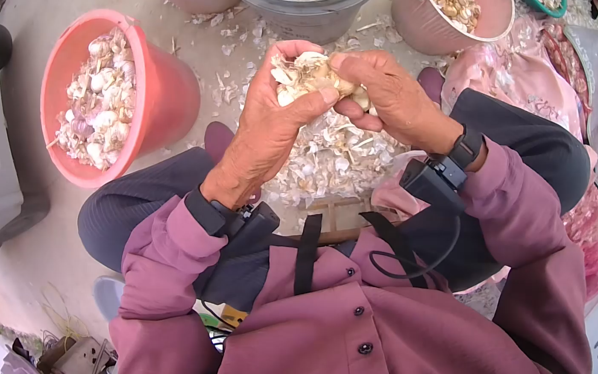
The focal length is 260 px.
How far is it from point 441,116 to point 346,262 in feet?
0.768

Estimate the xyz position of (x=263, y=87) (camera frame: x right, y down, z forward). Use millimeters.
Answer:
(-30, -84, 211)

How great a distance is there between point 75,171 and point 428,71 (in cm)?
87.9

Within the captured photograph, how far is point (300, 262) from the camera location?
1.281 feet

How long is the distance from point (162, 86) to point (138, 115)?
0.107 m

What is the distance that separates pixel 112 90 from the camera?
39.4 centimetres

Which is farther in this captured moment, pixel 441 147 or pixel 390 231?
pixel 390 231

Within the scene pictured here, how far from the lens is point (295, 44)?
21.3 centimetres

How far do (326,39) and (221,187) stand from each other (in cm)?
51.7

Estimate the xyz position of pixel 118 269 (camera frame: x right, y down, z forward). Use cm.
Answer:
(-22.2, 11.3, 26.3)

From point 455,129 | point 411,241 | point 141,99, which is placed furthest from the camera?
point 411,241

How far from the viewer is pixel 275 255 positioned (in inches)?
15.35

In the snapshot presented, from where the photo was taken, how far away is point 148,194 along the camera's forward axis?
0.312 metres

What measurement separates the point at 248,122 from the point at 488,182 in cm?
22.2

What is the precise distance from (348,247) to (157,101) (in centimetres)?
41.5

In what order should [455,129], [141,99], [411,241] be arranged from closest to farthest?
[455,129] → [141,99] → [411,241]

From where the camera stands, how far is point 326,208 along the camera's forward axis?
2.266 ft

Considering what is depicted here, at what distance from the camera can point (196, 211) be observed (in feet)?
0.776

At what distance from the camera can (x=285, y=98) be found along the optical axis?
0.212 meters

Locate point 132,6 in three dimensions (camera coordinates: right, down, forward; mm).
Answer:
(-535, -556, 564)

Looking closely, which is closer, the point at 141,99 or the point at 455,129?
the point at 455,129

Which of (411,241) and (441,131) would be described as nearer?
(441,131)

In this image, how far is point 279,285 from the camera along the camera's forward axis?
1.264 ft
